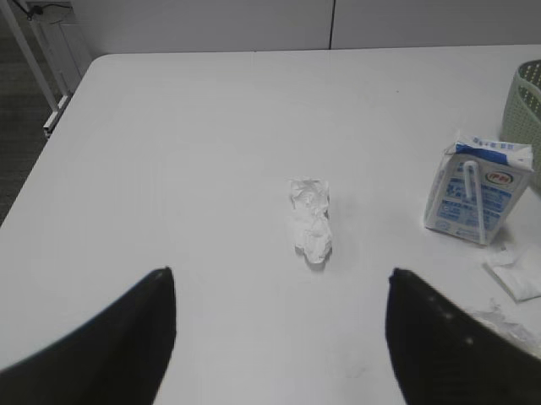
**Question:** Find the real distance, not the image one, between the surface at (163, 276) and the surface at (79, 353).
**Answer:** Going straight from the surface at (163, 276) to the surface at (79, 353) covers 1.4 inches.

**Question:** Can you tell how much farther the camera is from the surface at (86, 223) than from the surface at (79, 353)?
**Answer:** From the viewpoint, the surface at (86, 223) is farther than the surface at (79, 353) by approximately 14.7 inches.

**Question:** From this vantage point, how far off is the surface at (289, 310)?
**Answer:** In camera coordinates, the surface at (289, 310) has a depth of 14.9 inches.

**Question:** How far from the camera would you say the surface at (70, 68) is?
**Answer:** The distance between the lens and the surface at (70, 68) is 58.0 inches.

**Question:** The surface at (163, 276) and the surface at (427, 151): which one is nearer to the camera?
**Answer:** Weighing the surface at (163, 276) against the surface at (427, 151) for camera distance, the nearer is the surface at (163, 276).

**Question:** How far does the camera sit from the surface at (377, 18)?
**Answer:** Seen from the camera, the surface at (377, 18) lies at a depth of 25.9 inches.

